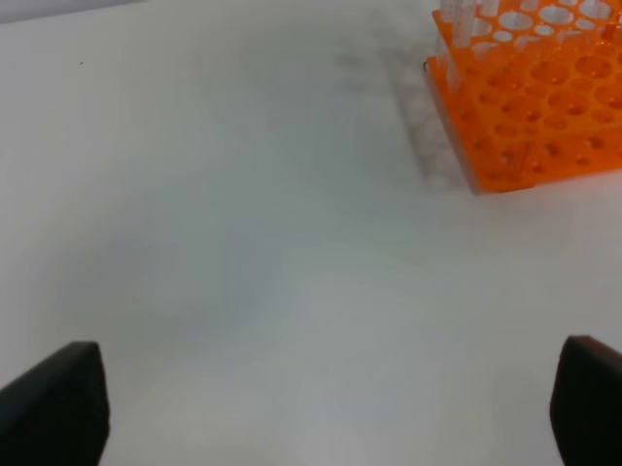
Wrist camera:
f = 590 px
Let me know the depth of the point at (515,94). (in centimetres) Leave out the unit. 40
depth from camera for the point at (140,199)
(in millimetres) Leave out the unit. 445
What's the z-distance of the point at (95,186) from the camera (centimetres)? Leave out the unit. 45
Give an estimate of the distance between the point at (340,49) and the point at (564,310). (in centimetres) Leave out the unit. 30
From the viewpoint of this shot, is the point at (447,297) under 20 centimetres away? no
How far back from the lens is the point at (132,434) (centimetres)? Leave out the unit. 33
